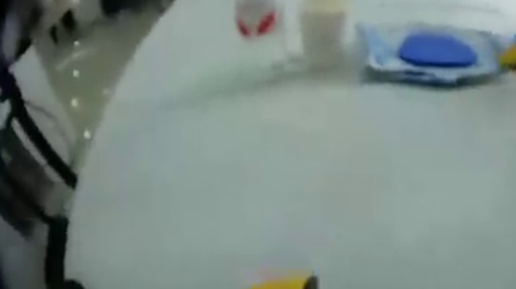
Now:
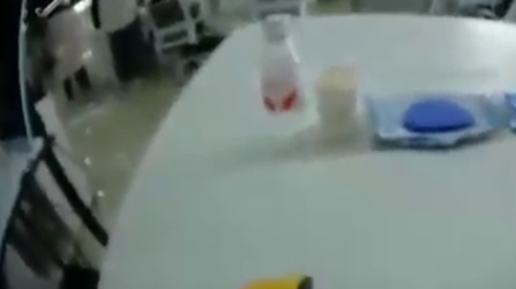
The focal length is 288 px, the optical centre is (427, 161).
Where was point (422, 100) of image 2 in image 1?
[419, 32]
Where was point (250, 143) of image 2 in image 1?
[223, 75]
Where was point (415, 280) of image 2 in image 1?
[400, 245]
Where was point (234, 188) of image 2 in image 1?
[201, 128]
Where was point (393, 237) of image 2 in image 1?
[378, 190]
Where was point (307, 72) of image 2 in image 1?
out of view
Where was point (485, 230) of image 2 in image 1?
[483, 188]
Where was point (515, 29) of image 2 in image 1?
out of view
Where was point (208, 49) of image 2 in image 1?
out of view
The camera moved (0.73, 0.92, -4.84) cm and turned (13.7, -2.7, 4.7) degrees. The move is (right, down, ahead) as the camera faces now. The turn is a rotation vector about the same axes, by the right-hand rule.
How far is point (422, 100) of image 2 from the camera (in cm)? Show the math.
In image 1: (419, 32)
Lens distortion: too large to triangulate
Estimated depth ≈ 46.1 cm
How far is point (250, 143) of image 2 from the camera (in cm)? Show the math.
In image 1: (223, 75)
Lens distortion: too large to triangulate
Estimated depth ≈ 35.2 cm
